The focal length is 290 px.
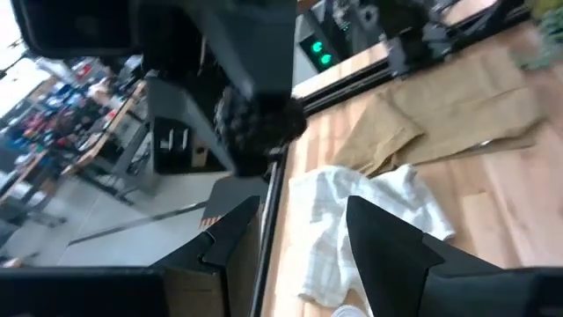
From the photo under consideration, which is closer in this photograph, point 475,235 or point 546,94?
point 475,235

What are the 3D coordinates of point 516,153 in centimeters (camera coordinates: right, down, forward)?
(35.1, -1.1, 42.4)

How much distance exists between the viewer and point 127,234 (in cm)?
366.3

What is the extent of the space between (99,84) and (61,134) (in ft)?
2.708

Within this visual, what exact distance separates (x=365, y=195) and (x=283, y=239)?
211 mm

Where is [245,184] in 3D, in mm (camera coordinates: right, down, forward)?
(-349, 218, 2658)

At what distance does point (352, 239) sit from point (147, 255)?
343.1 centimetres

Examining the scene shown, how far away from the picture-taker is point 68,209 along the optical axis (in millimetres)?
4528

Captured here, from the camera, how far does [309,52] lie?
2.251m

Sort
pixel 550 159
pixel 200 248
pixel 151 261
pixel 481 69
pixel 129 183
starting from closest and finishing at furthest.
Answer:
1. pixel 200 248
2. pixel 550 159
3. pixel 481 69
4. pixel 151 261
5. pixel 129 183

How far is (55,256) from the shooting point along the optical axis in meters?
4.360

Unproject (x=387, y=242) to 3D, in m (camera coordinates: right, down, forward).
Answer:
(0.027, 0.021, 0.074)

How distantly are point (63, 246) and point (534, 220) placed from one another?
5.709 metres

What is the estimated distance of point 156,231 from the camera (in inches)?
128.29

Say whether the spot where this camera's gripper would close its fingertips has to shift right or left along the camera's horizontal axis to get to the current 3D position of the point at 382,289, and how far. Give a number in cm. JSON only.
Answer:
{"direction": "right", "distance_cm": 1.7}

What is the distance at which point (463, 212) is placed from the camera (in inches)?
16.58

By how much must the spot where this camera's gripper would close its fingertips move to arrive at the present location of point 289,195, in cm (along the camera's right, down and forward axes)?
(0.5, 6.4, 56.9)

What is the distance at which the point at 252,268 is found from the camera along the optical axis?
0.086 m

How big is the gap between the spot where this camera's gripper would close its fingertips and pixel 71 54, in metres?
0.119

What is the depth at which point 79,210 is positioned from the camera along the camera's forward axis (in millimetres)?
4609

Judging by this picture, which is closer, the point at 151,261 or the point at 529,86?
the point at 529,86

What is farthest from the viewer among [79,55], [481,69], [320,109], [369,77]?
[320,109]

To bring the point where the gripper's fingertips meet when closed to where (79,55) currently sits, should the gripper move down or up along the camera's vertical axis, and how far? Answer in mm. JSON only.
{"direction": "up", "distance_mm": 65}

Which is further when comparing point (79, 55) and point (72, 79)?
point (72, 79)

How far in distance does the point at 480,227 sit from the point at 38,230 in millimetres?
5691

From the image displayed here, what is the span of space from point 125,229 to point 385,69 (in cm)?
406.3

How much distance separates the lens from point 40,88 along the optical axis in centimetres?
380.8
